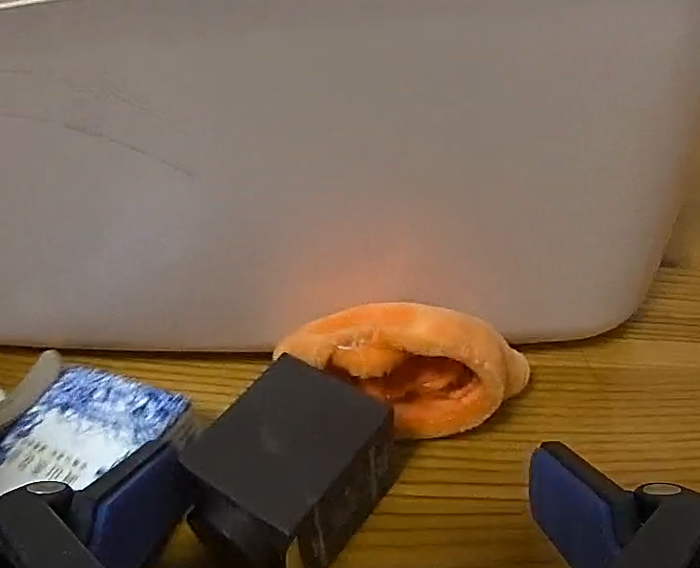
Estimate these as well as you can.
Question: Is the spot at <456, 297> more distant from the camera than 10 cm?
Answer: Yes

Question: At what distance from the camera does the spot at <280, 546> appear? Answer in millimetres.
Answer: ~136 mm

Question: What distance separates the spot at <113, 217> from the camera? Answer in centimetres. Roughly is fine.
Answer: ~16 cm

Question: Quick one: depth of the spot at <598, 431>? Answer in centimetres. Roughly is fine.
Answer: ~19 cm

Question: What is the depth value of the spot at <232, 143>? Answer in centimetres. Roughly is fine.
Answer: ~15 cm

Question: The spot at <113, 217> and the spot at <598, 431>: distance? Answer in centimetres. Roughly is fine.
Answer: ~14 cm

